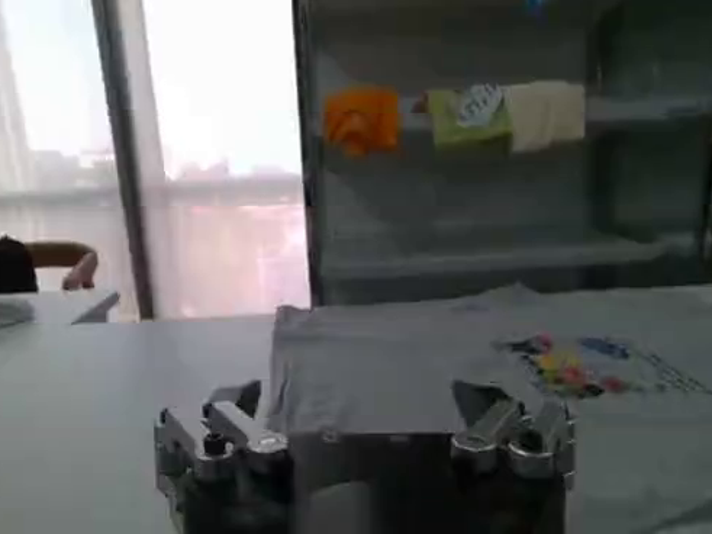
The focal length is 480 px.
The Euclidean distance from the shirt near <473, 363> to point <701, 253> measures 1.00 meters.
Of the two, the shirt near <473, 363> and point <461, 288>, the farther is point <461, 288>.
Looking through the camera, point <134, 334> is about 0.64 meters away.
